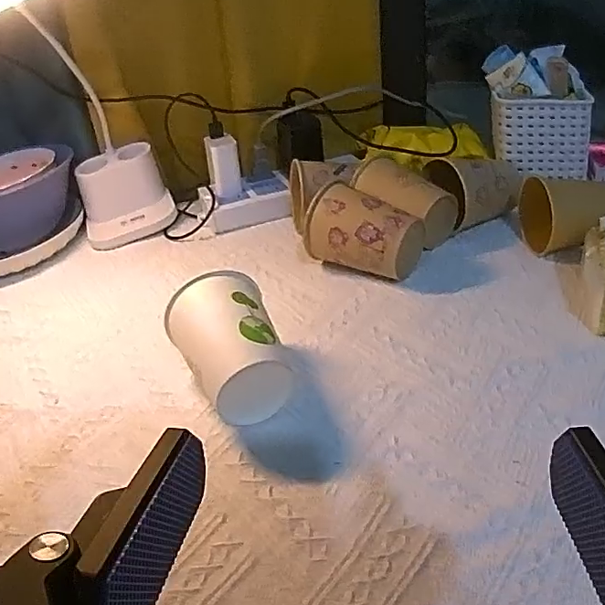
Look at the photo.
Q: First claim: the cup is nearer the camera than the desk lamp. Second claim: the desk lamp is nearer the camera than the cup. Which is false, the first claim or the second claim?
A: the second claim
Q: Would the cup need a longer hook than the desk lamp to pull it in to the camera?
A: no
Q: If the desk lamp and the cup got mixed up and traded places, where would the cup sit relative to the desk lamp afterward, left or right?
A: left
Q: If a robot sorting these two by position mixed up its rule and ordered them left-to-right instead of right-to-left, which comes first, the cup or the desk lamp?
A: the desk lamp
